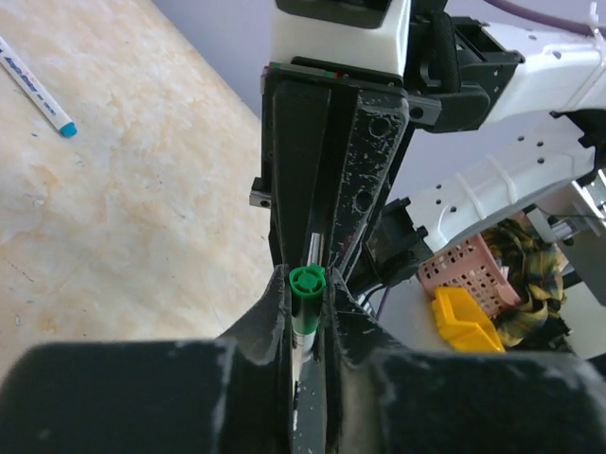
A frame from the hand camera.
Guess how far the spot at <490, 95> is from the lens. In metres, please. Approx. 0.259 metres
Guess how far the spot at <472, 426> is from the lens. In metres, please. Approx. 0.030 metres
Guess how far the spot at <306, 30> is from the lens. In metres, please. Approx. 0.146 metres
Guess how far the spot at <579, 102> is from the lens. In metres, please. Approx. 0.312 metres
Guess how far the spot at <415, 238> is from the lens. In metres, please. Approx. 0.429 metres
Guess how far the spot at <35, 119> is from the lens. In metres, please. Approx. 0.286 metres
